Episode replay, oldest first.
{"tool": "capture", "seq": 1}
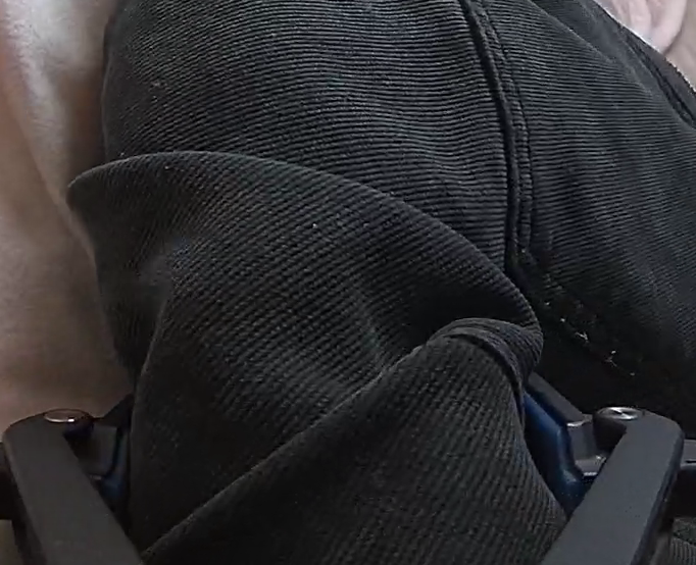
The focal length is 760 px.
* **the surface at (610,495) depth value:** 83 millimeters
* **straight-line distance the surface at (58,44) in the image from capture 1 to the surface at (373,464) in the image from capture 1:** 132 millimeters
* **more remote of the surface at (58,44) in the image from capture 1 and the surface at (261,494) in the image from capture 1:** the surface at (58,44) in the image from capture 1
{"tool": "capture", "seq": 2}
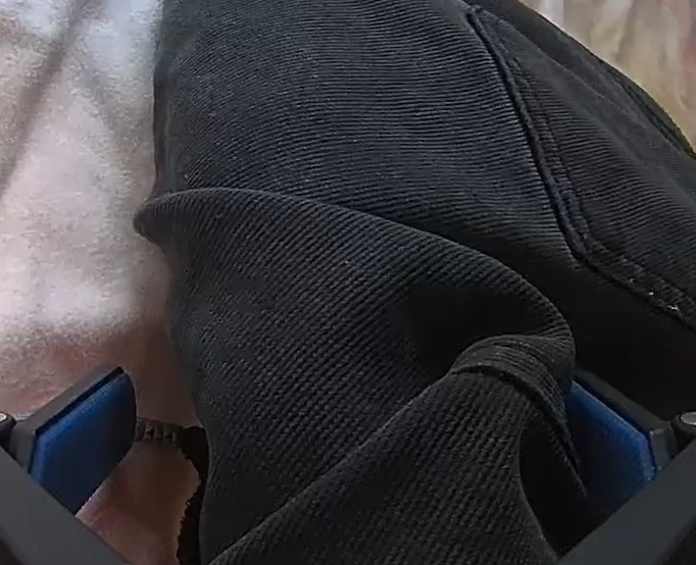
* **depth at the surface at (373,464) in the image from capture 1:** 110 millimeters
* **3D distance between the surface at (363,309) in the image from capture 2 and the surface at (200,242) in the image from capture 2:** 39 millimeters
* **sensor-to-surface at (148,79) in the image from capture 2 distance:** 218 millimeters
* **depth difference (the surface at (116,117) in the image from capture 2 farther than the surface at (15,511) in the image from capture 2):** 126 millimeters
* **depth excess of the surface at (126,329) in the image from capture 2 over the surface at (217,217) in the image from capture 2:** 28 millimeters
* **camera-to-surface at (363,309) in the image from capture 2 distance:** 138 millimeters
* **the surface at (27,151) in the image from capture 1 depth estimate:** 171 millimeters
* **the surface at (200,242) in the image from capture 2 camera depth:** 155 millimeters
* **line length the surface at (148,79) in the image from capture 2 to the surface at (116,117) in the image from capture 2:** 22 millimeters
